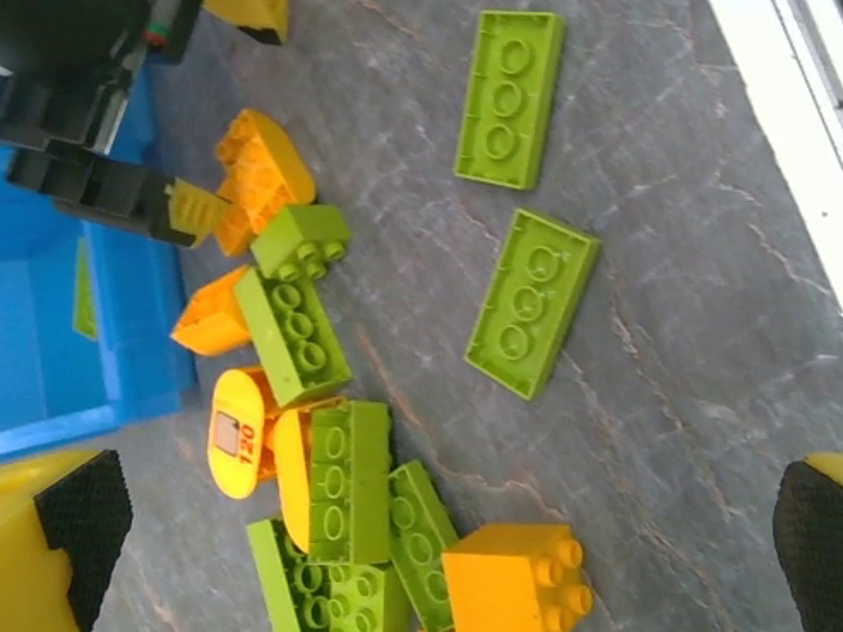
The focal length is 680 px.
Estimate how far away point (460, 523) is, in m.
0.281
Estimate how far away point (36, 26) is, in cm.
21.1
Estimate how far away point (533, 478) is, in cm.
26.0
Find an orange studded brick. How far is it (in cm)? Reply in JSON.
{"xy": [516, 574], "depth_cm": 22.8}
